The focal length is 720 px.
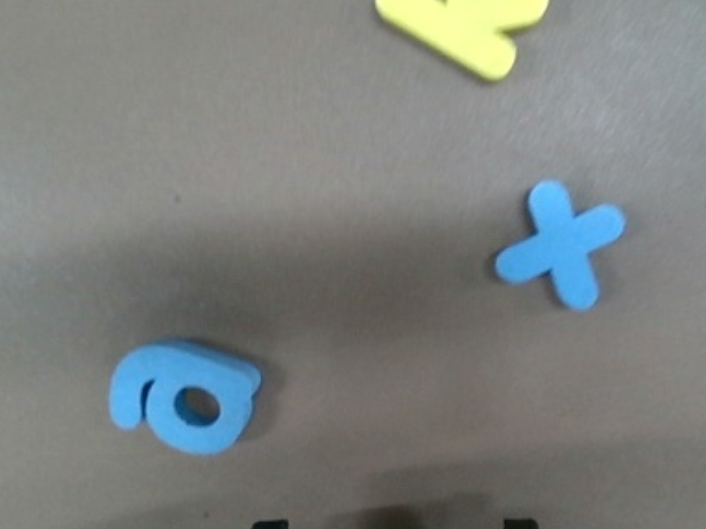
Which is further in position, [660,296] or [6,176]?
[6,176]

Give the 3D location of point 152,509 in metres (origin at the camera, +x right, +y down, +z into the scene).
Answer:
(-0.050, 0.062, 0.183)

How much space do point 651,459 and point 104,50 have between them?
0.528 feet

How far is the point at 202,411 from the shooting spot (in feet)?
0.588

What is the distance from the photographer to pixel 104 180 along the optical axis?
0.583 ft

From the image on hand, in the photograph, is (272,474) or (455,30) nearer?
(455,30)

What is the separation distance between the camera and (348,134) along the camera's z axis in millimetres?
168

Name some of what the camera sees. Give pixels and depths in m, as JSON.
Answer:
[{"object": "yellow letter", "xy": [461, 12], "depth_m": 0.155}]

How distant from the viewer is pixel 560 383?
16.5 cm

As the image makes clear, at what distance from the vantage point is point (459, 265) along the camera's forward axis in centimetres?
16.7

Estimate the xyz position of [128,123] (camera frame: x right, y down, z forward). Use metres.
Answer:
(-0.051, -0.033, 0.175)

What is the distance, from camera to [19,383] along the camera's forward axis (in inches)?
7.30

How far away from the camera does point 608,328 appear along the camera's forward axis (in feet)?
0.533

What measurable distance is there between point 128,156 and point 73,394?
0.198ft

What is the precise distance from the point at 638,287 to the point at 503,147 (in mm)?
45

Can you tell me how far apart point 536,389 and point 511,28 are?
8.3cm

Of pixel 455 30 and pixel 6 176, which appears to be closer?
pixel 455 30

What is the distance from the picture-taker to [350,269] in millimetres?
171
